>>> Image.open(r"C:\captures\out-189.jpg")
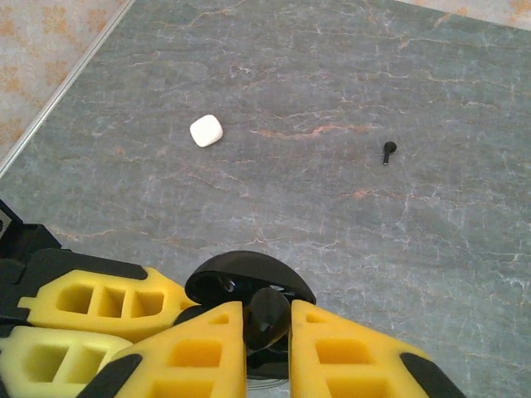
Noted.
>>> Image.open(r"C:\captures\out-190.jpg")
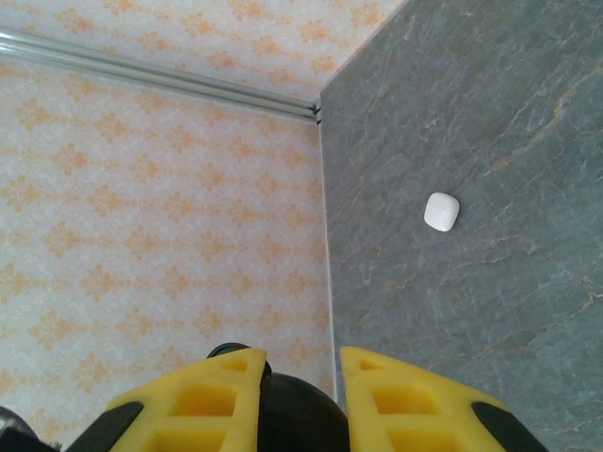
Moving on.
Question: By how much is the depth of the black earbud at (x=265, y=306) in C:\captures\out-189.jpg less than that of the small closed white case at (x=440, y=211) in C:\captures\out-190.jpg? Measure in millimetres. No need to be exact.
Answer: 377 mm

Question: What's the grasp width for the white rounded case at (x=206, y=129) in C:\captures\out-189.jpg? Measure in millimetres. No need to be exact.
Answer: 47 mm

